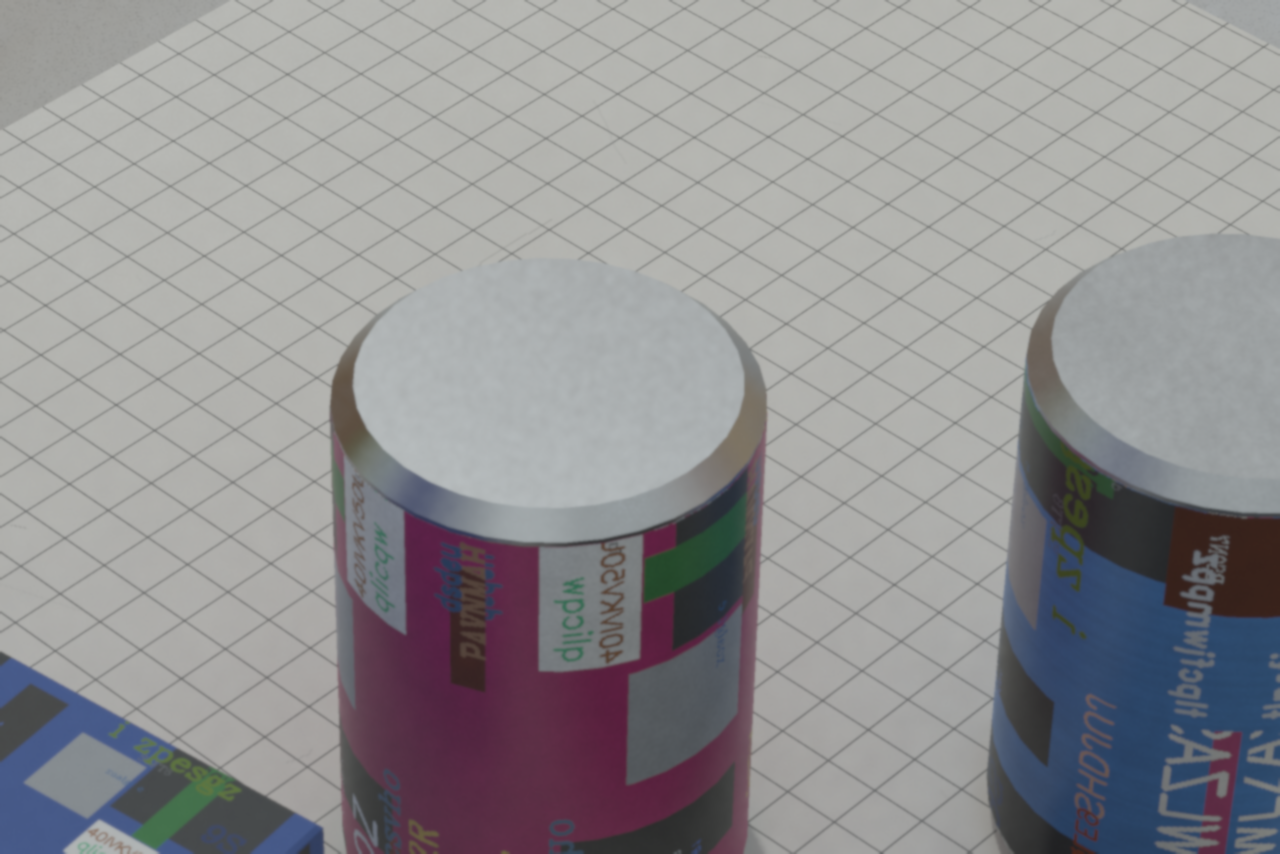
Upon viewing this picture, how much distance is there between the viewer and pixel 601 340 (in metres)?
0.800

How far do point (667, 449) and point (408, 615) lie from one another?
0.172 ft

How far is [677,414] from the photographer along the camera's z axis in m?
0.786

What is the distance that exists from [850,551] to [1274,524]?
0.531ft

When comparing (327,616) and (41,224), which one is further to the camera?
(41,224)

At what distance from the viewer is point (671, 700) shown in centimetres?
79.9

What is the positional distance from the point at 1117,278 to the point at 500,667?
0.129 m

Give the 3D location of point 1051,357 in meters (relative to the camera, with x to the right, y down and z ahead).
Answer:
(0.070, -0.012, 0.800)

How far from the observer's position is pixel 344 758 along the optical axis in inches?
32.92

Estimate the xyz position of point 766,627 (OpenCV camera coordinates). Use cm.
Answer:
(2.4, 3.9, 90.8)

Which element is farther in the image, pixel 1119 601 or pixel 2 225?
pixel 2 225

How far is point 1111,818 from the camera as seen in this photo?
0.829m

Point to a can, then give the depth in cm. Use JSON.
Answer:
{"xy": [547, 567], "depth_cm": 77.0}

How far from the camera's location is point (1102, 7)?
3.507 feet

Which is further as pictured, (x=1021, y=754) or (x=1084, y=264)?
(x=1084, y=264)

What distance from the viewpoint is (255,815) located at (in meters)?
0.734

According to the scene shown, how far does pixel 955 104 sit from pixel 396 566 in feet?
0.968

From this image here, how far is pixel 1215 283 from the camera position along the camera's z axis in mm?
815
